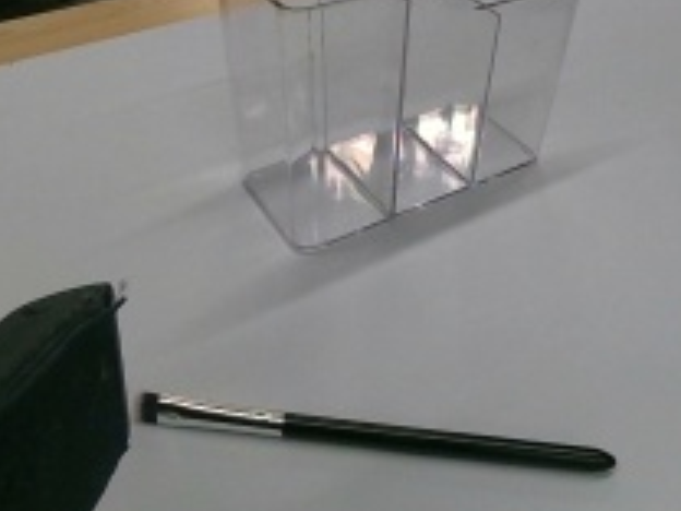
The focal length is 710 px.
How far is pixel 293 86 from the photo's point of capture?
0.230 m

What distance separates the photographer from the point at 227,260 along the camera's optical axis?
0.916ft

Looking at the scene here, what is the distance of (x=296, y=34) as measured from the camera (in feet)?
0.712

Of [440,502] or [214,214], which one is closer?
[440,502]

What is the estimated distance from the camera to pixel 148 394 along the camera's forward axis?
22.8cm

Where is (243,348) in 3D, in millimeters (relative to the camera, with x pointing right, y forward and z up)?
(-33, 248, -33)

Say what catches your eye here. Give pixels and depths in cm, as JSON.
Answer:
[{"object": "brush", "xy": [374, 430], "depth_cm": 21.9}]

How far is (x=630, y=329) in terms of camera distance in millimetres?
253

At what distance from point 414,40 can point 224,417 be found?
0.138 metres

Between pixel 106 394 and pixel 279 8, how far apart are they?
0.151 metres

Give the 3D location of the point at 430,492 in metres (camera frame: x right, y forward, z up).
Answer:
(0.027, 0.209, -0.071)

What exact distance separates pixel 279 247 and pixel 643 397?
5.69 inches

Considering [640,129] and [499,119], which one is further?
[640,129]

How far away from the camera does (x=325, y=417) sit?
22.4cm

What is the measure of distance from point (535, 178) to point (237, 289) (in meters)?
0.143

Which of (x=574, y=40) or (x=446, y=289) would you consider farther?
(x=574, y=40)

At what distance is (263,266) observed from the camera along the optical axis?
0.906 ft

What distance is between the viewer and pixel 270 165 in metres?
0.272
